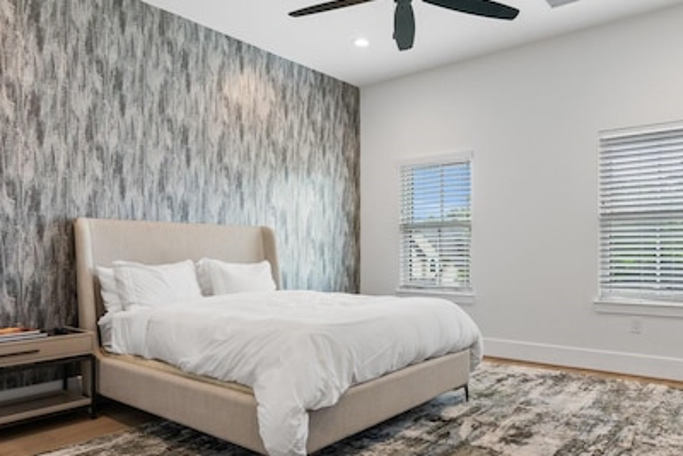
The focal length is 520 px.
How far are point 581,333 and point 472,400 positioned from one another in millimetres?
1484

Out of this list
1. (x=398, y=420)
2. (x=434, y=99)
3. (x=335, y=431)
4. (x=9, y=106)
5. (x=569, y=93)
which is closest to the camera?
(x=335, y=431)

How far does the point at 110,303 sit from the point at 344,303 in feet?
5.31

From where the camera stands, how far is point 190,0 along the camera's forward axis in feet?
14.3

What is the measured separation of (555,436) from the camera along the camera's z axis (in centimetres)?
275

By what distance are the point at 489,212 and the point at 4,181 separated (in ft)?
12.6

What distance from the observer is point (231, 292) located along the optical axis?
4202 millimetres

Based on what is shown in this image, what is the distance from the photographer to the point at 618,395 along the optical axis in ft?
11.3

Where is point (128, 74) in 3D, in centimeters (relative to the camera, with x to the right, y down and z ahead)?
(-160, -117, 434)

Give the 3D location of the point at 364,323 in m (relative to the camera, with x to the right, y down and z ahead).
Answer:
(0.13, 0.51, 2.72)

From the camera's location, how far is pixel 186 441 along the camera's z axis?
3.01 meters

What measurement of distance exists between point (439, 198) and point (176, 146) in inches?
102

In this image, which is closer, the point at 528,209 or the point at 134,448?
the point at 134,448

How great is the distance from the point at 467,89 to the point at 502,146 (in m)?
0.75

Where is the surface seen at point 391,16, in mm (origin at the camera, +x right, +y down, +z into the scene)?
(432, -1729, 4328)

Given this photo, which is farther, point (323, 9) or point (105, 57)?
point (105, 57)

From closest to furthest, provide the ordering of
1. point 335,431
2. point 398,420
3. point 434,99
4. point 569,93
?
point 335,431 → point 398,420 → point 569,93 → point 434,99

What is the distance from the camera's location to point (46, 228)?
12.7ft

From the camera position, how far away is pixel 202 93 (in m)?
4.80

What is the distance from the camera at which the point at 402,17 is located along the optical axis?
10.4ft

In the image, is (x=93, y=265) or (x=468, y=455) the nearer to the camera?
(x=468, y=455)

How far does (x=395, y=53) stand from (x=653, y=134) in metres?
2.54

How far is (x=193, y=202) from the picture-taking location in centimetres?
470
